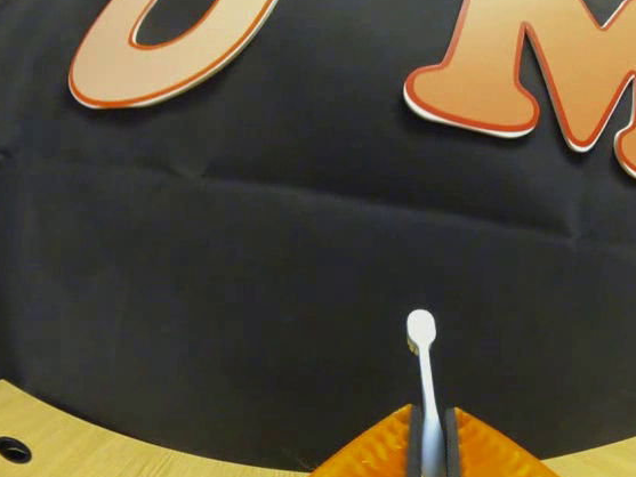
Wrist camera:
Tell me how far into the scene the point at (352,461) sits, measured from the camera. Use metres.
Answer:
0.089 metres
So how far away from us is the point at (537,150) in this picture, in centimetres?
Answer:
27.2 centimetres
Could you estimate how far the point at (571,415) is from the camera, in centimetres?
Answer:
29.5 centimetres
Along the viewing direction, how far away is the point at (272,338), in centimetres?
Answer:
30.3 centimetres
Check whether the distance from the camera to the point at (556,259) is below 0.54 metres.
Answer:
yes
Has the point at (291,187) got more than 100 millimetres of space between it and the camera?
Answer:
yes
